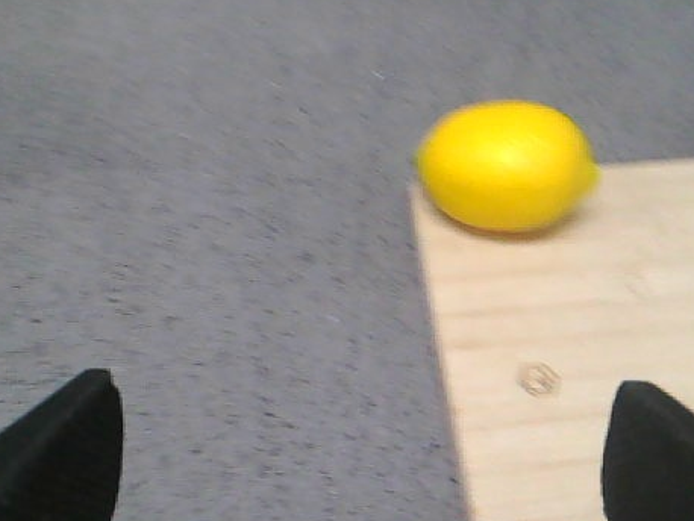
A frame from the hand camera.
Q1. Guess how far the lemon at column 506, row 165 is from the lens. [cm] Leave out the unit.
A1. 34.7

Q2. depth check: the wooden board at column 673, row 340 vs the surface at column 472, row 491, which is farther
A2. wooden board at column 673, row 340

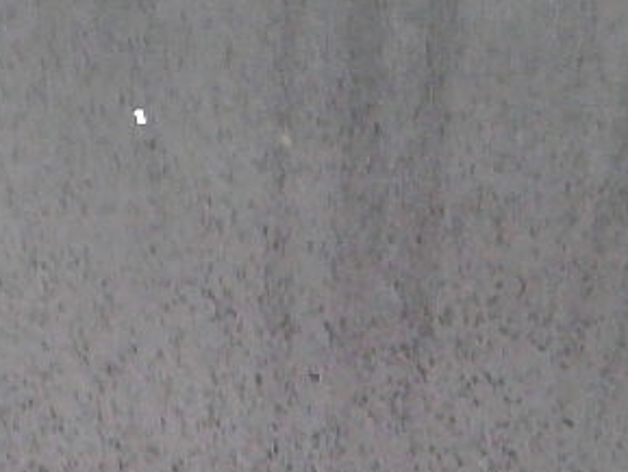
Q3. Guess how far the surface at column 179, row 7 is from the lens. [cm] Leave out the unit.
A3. 58.0

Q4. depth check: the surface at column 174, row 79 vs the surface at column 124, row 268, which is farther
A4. surface at column 174, row 79

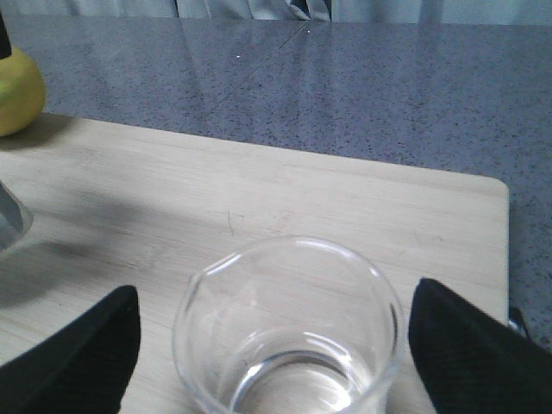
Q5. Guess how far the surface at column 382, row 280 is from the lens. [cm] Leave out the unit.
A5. 16.8

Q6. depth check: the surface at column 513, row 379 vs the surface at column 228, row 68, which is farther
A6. surface at column 228, row 68

